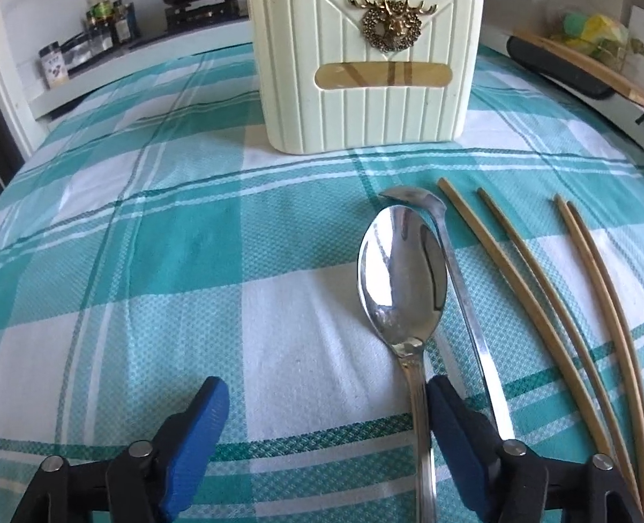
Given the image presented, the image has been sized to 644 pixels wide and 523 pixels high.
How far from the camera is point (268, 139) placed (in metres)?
0.247

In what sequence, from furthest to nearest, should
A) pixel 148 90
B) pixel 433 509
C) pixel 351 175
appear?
1. pixel 148 90
2. pixel 351 175
3. pixel 433 509

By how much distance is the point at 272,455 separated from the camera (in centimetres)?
10.0

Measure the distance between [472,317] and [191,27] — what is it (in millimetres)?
805

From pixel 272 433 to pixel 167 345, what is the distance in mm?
62

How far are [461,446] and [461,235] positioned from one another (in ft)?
0.393

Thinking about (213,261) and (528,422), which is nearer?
(528,422)

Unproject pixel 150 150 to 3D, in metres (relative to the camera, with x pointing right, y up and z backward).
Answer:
(-0.153, 0.103, -0.258)

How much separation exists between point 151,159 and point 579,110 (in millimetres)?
553

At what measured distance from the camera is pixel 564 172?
220 mm

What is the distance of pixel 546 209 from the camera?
0.185 meters

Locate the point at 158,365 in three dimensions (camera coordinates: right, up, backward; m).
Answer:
(-0.071, -0.043, -0.125)

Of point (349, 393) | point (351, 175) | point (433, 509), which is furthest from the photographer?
point (351, 175)

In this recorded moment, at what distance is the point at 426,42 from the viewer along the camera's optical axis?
175mm

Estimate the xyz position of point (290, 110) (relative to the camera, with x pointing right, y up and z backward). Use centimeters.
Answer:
(-2.1, 10.0, -20.3)

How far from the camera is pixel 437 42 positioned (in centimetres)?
17.5

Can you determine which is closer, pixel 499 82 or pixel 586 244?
pixel 586 244

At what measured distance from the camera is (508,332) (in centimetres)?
12.8

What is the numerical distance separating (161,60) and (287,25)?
0.541 meters

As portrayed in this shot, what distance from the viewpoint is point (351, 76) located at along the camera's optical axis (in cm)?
18.9

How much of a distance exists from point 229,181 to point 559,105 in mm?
448

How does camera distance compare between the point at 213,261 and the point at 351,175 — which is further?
the point at 351,175

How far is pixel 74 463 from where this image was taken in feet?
0.300
